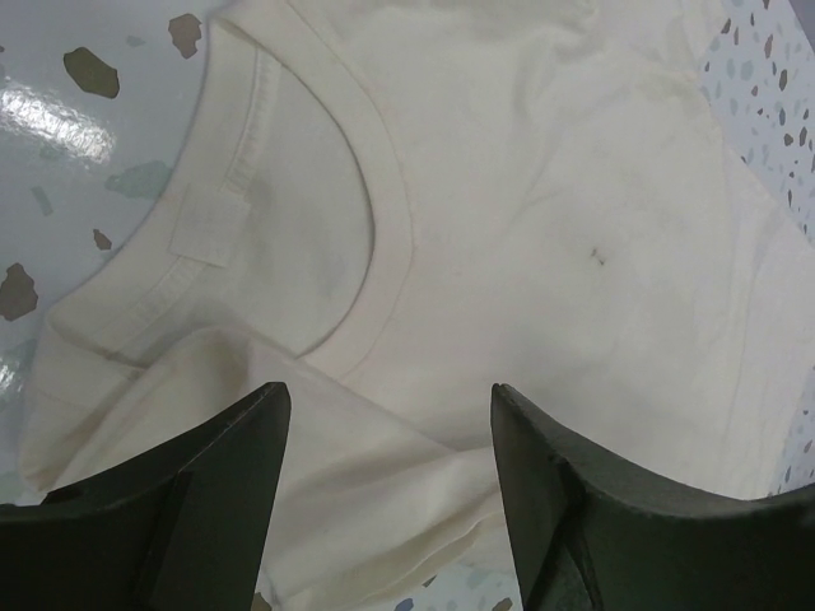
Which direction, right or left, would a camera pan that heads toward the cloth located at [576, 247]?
Right.
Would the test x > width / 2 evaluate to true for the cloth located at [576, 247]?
Yes.
